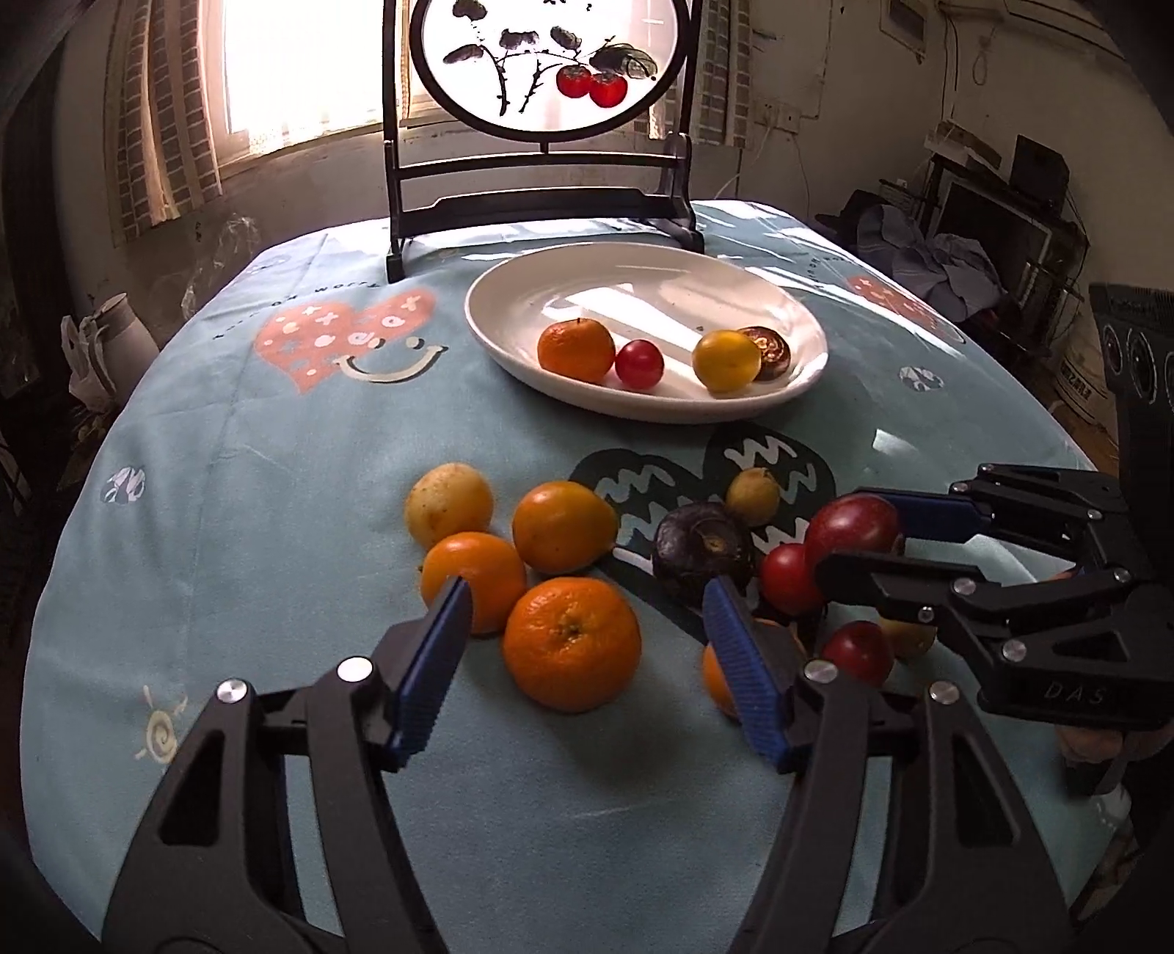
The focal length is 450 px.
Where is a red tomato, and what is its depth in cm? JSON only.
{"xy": [637, 362], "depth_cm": 24.9}
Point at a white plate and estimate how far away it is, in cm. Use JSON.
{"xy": [666, 296], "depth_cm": 36.7}
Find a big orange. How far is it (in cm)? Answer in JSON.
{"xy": [572, 634], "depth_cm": 12.8}
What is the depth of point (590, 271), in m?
0.38
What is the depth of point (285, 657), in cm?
14.0
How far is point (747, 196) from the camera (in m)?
1.07
